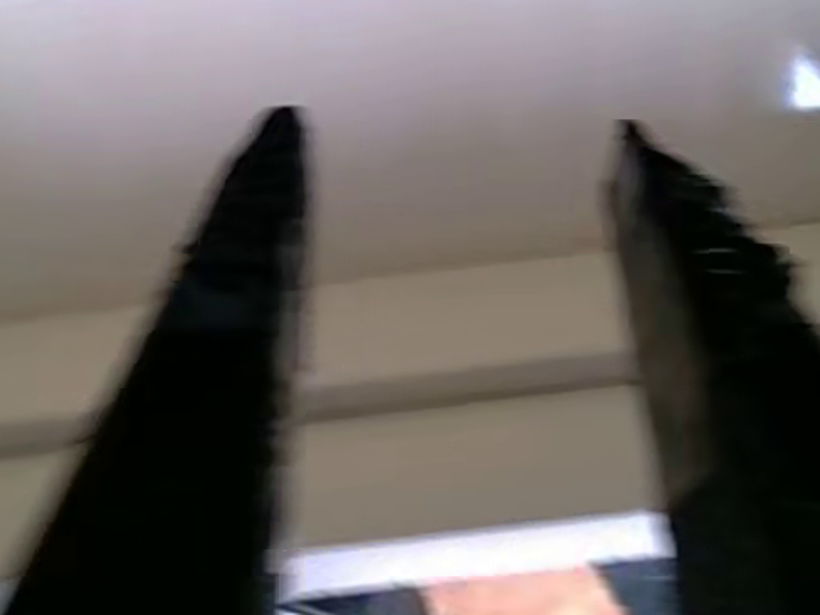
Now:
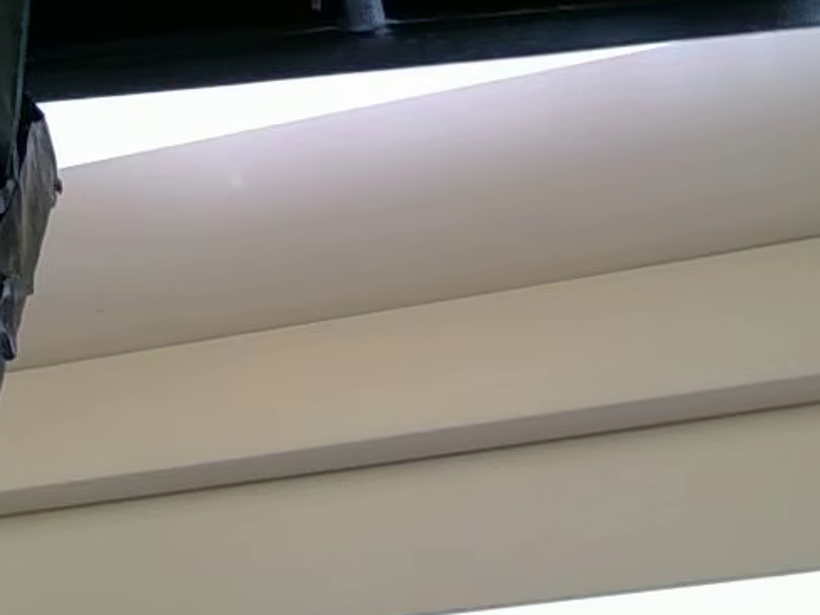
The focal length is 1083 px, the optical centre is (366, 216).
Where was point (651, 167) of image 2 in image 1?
[543, 158]
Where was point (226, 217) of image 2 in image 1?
[134, 181]
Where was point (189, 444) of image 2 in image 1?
[77, 403]
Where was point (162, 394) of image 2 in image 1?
[50, 360]
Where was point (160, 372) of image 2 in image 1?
[49, 342]
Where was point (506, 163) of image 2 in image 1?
[410, 144]
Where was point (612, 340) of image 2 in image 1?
[501, 319]
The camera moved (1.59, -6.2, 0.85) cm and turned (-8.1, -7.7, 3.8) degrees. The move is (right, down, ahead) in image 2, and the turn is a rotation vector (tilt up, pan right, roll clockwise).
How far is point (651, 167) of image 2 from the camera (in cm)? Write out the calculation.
Match in image 1: (543, 158)
Lens distortion: small
Without the rotation = (543, 158) rotated by (8.1, 7.7, -3.8) degrees = (692, -20)
Disparity in y = -20 − 167 = -187 px
Pixels from centre = -20 − 216 = -236 px
Depth = (focal length × move down − pixels from centre × move ahead) ÷ disparity = (1083 × (-6.2) − (-236) × 0.85) ÷ (-187) = (-6714.6 − (-200.6)) ÷ (-187) = -6514 ÷ (-187) = 34.8 cm
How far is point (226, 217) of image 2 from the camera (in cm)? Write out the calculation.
Match in image 1: (134, 181)
Lens distortion: small
Without the rotation = (134, 181) rotated by (8.1, 7.7, -3.8) degrees = (274, 39)
Disparity in y = 39 − 217 = -178 px
Pixels from centre = 39 − 216 = -177 px
Depth = (focal length × move down − pixels from centre × move ahead) ÷ disparity = (1083 × (-6.2) − (-177) × 0.85) ÷ (-178) = (-6714.6 − (-150.45)) ÷ (-178) = -6564.15 ÷ (-178) = 36.9 cm
